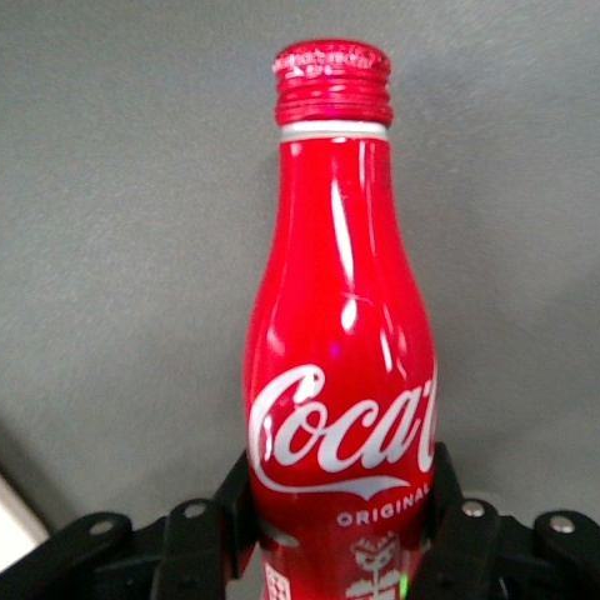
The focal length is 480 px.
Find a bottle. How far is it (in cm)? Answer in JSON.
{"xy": [341, 368], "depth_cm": 10.3}
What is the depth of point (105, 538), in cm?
9.7
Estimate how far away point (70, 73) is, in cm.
15.9
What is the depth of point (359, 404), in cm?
10.4
